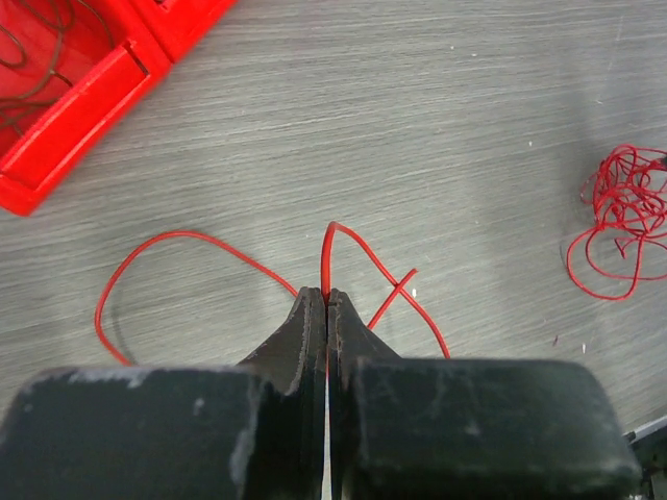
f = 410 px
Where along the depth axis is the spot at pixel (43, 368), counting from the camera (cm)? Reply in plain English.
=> The spot at pixel (43, 368) is at a depth of 23.8 centimetres.
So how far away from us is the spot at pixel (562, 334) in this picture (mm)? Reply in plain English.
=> The camera sees the spot at pixel (562, 334) at a depth of 365 millimetres.
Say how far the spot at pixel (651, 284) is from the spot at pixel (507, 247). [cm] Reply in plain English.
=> Going straight from the spot at pixel (651, 284) to the spot at pixel (507, 247) covers 18.3 centimetres.
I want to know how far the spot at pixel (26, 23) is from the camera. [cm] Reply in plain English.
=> Along the camera's viewing axis, the spot at pixel (26, 23) is 23.7 centimetres out.
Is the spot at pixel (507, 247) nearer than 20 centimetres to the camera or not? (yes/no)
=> no
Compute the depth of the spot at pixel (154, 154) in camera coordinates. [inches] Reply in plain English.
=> The distance from the camera to the spot at pixel (154, 154) is 10.3 inches.
